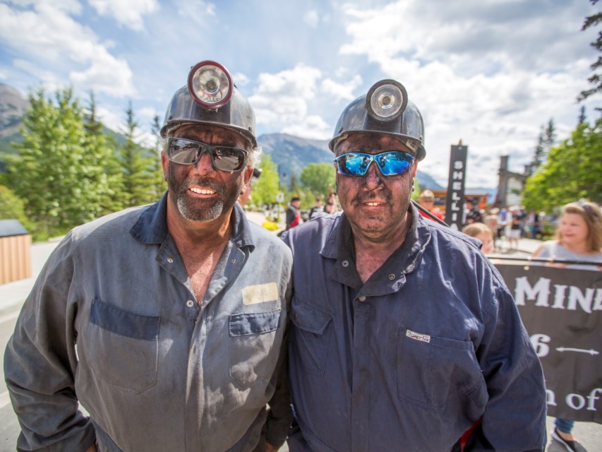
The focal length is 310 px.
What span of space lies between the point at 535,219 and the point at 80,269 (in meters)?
34.7

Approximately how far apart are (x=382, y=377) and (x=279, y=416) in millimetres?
802

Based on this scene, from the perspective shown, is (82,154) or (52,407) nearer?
(52,407)

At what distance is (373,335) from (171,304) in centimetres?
103

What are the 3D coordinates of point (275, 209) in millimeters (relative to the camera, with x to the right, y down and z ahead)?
(-4956, -3195, 58676)

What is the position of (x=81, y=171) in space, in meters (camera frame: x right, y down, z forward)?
(-12.81, -3.15, 17.32)

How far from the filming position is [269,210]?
50.8 meters

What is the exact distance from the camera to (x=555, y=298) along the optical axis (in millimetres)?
3200

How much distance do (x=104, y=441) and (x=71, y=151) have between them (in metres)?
20.4

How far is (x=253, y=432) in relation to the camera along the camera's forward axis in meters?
1.73

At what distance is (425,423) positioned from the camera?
4.97 feet

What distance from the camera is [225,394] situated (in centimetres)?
149

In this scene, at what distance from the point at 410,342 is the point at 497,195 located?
6963 cm

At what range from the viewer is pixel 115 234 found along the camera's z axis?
158 centimetres

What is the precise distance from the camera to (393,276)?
1.64 m

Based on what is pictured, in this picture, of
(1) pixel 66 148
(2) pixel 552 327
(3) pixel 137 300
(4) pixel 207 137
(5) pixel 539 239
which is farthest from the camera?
(5) pixel 539 239

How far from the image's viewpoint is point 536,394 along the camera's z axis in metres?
1.59

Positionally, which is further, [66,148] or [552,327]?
[66,148]

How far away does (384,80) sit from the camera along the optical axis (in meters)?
1.77

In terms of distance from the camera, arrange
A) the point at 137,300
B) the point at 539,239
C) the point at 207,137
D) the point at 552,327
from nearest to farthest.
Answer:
the point at 137,300
the point at 207,137
the point at 552,327
the point at 539,239

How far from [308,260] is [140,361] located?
1.03 metres

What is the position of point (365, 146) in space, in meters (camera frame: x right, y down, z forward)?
(0.37, -0.47, 1.82)

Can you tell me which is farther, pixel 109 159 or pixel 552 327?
pixel 109 159
